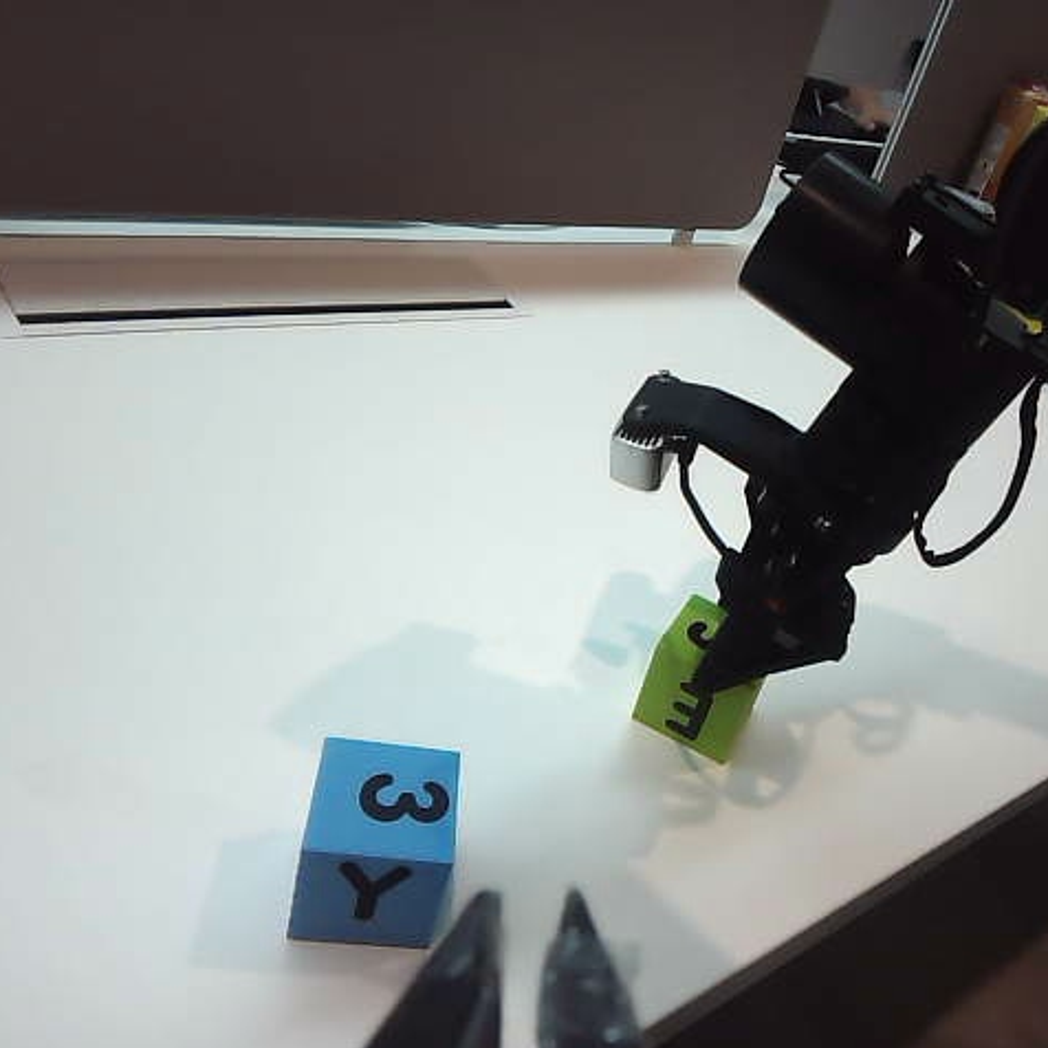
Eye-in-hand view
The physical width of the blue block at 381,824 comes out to 51 millimetres.
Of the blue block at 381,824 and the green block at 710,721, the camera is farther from the green block.
